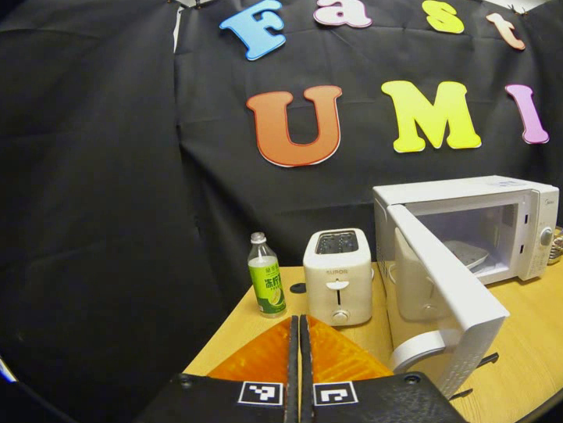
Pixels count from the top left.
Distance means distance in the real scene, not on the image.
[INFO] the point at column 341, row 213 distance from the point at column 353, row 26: 0.76 metres
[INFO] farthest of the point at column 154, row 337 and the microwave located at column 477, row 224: the point at column 154, row 337
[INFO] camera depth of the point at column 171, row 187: 0.71 metres
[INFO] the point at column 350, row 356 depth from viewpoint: 0.09 metres
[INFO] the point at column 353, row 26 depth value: 0.63 metres
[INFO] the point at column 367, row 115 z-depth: 0.69 metres
